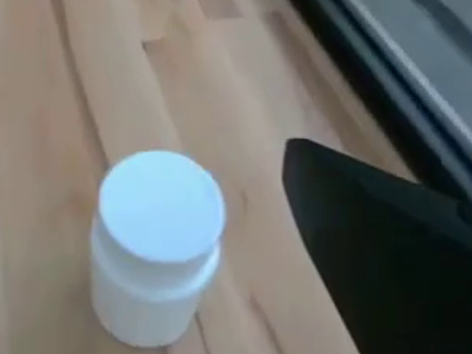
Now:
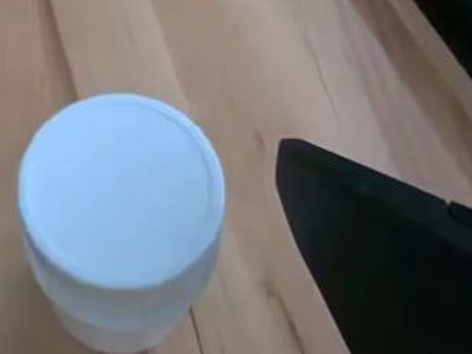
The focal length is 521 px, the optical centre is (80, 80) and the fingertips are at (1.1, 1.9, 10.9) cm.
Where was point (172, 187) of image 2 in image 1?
[193, 206]
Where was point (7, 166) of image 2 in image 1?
[54, 211]
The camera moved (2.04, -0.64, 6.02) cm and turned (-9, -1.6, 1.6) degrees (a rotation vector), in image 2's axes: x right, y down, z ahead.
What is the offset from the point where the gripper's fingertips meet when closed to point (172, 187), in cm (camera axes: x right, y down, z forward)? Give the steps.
Same point in image 1: (193, 206)
Lens distortion: small
Corrected for the turn = (193, 206) rotated by (9, 1.6, -1.6) degrees = (208, 119)
Disparity in y = 119 - 187 = -68 px
Pixels from centre = 119 - 80 = 39 px
Depth = (focal length * move down - pixels from centre * move ahead) / disparity = (521 * (-0.64) - 39 * 6.02) / (-68) = (-333.44 - 234.78) / (-68) = -568.22 / (-68) = 8.4 cm
Right of the camera = (x - centre x) * depth / focal length = (172 - 80) * 8.4 / 521 = 1.5 cm
Down from the camera = (y - centre y) * depth / focal length = (187 - 80) * 8.4 / 521 = 1.7 cm
Offset = (right, down, depth) - fingertips = (1.5, 1.7, 8.4) - (1.1, 1.9, 10.9) = (0.4, -0.2, -2.5) cm
Between the fingers? maybe
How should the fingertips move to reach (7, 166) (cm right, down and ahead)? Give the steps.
Same point in image 1: (54, 211)
Lens distortion: small
Corrected for the turn = (54, 211) rotated by (9, 1.6, -1.6) degrees = (72, 127)
Disparity in x = 72 - 7 = 65 px
Pixels from centre = 72 - 80 = -8 px
Depth = (focal length * move right - pixels from centre * move ahead) / disparity = (521 * 2.04 - (-8) * 6.02) / 65 = (1062.84 - (-48.16)) / 65 = 1111 / 65 = 17.1 cm
Right of the camera = (x - centre x) * depth / focal length = (7 - 80) * 17.1 / 521 = -2.4 cm
Down from the camera = (y - centre y) * depth / focal length = (166 - 80) * 17.1 / 521 = 2.8 cm
Offset = (right, down, depth) - fingertips = (-2.4, 2.8, 17.1) - (1.1, 1.9, 10.9) = (-3.5, 0.9, 6.2) cm
Between the fingers? no
